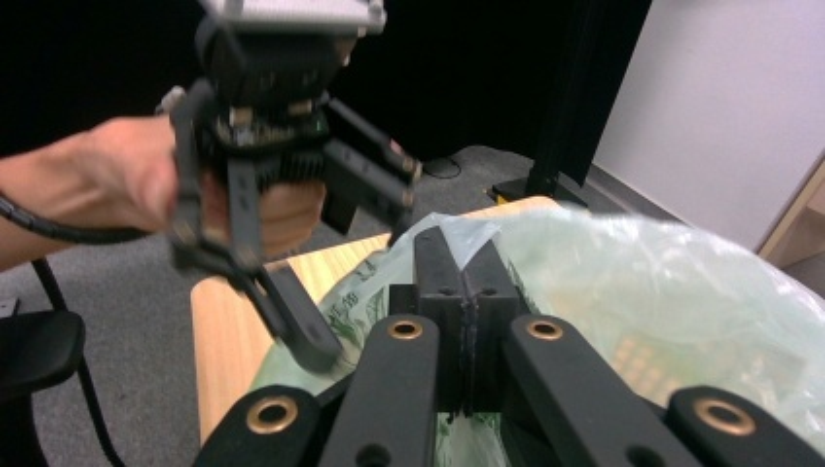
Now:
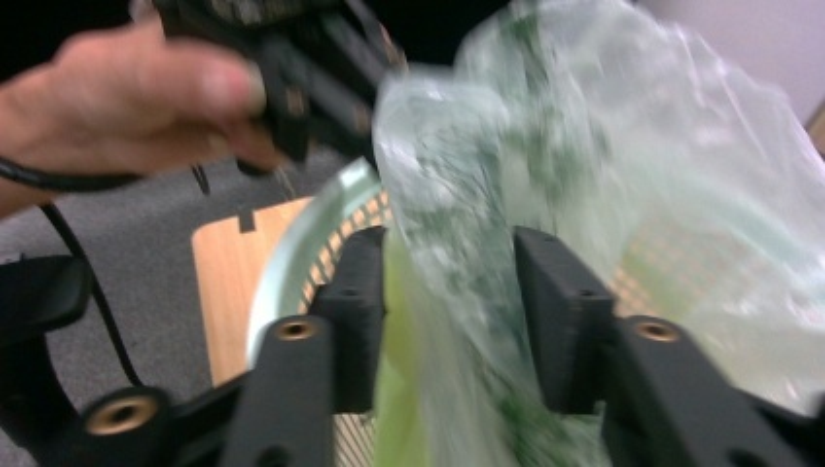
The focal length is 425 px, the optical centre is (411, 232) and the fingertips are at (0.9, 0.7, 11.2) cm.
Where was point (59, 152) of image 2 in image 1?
[74, 207]
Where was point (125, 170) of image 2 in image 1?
[131, 225]
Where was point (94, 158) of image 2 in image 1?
[105, 214]
